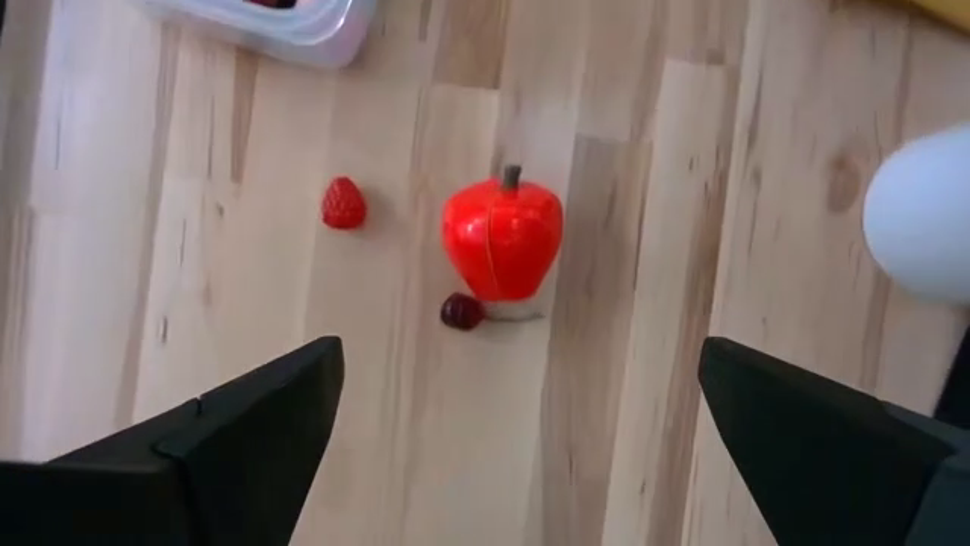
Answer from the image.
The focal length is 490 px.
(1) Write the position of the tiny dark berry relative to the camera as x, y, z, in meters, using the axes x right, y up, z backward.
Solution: (-0.013, -0.019, -0.255)
